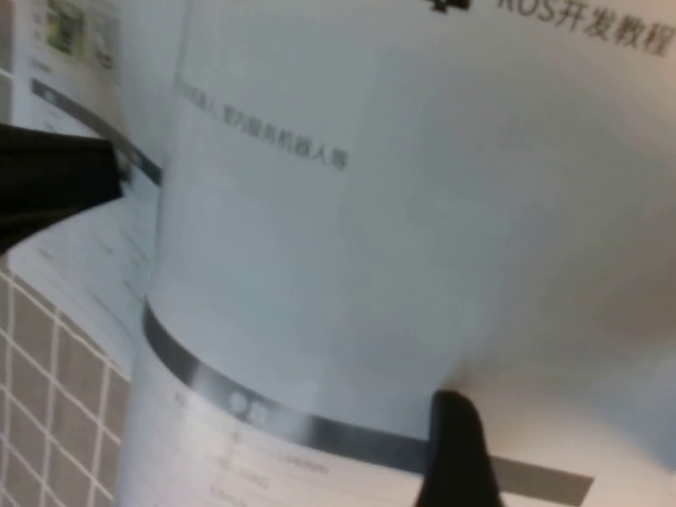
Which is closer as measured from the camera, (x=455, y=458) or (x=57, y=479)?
(x=455, y=458)

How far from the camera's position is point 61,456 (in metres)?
0.383

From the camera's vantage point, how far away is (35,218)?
0.231 meters

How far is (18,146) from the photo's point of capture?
0.224m

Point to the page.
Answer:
(423, 211)

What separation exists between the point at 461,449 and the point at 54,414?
345 millimetres

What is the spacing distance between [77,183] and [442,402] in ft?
0.593

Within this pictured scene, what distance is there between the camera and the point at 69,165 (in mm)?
236

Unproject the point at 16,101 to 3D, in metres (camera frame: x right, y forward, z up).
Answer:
(-0.165, 0.334, 0.086)

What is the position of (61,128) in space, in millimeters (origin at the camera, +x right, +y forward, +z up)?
(-127, 301, 65)

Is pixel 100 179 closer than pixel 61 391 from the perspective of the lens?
Yes

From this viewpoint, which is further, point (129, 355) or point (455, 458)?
point (129, 355)

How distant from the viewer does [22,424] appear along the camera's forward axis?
408 mm

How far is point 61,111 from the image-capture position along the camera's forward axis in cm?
29.8

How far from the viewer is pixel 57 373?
14.53 inches

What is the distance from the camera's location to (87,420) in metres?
0.358

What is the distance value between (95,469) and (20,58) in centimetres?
22.2

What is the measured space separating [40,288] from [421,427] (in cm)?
25.9
